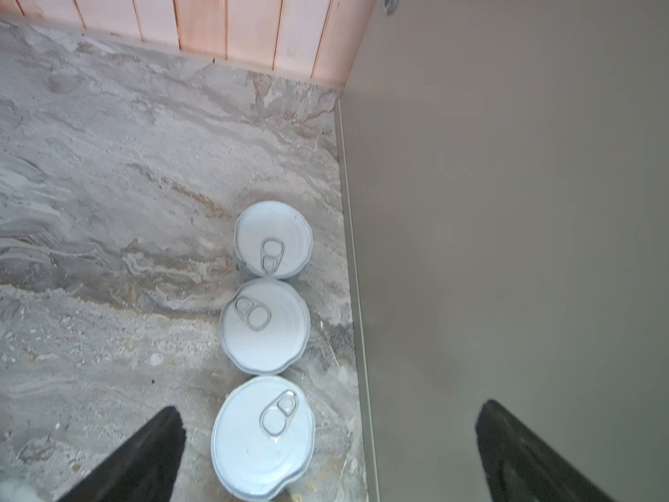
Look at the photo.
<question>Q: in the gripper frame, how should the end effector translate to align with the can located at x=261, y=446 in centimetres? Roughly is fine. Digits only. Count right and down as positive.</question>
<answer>(-5, 13)</answer>
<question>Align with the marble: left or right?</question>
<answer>left</answer>
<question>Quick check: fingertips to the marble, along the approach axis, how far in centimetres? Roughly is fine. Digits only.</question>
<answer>28</answer>
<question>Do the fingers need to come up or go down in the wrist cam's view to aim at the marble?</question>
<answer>up</answer>
